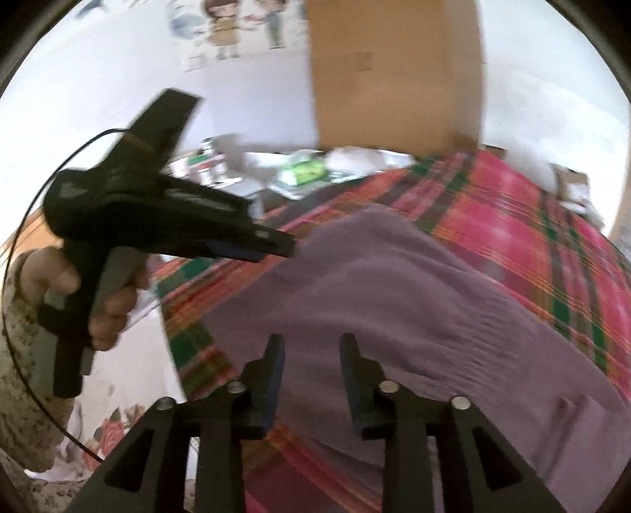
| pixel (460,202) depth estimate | 12.9 inches |
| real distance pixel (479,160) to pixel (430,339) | 20.6 inches |
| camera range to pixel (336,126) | 44.6 inches |
